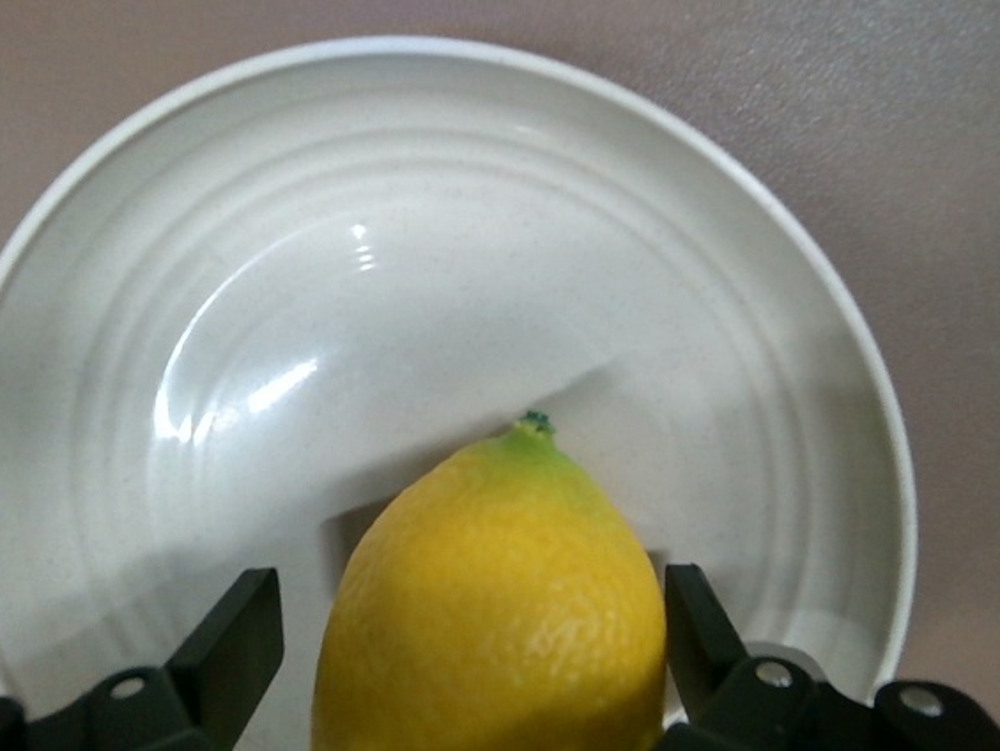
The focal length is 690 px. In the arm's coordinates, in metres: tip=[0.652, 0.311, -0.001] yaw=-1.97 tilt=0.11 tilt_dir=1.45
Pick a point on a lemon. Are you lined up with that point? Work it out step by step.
Lemon: at (494, 601)
Spot straight below the gripper: (474, 577)
Gap right in the picture ~ 0.013 m
Gap up in the picture ~ 0.026 m (as if seen from straight overhead; perspective puts the point's pixel below the landing spot)
Picture right, in the arm's axes = (cos(yaw), sin(yaw)) = (cos(-1.97), sin(-1.97)) = (-0.389, -0.921)
Picture up, in the arm's axes = (-sin(yaw), cos(yaw)) = (0.921, -0.389)
Move = gap right * picture right + gap up * picture up = 0.013 * (-0.389, -0.921) + 0.026 * (0.921, -0.389) = (0.019, -0.022) m
Goal = tip + move = (0.652, 0.311) + (0.019, -0.022) = (0.671, 0.289) m
Distance to move = sqrt(0.019**2 + (-0.022)**2) = 0.029 m
Lined up (within 0.02 m)? 0.029 >= 0.02, so no
